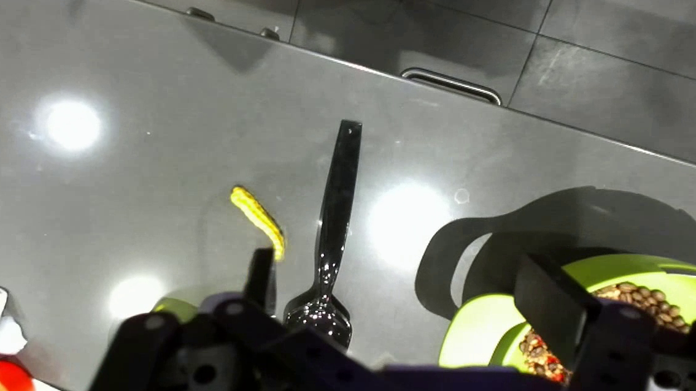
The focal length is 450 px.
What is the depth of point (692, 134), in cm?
117.3
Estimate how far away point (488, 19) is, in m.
1.13
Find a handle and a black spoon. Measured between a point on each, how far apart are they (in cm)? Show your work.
Handle: pixel (341, 181), depth ≈ 35.9 cm
Black spoon: pixel (317, 310), depth ≈ 39.1 cm
Difference across the image ≈ 11.1 cm
Depth difference = 39.1 - 35.9 = 3.2 cm
Straight-line distance = √(difference across the image² + depth difference²) = √(11.1² + 3.2²) = 11.6 cm
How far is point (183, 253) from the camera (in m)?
0.39
